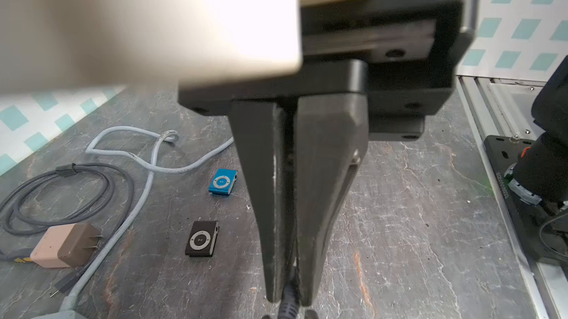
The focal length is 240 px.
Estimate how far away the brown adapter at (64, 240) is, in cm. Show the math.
Actual size ≈ 4.5 cm
Opposite edges: (63, 224), (66, 267)
Size in pixels = sqrt((66 - 63)^2 + (267 - 224)^2) = 43 px
Depth = focal length * actual size / size in pixels = 240 * 4.5 / 43 = 25.1 cm
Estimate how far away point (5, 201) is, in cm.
32.7
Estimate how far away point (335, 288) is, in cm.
24.0
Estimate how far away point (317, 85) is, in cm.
7.3
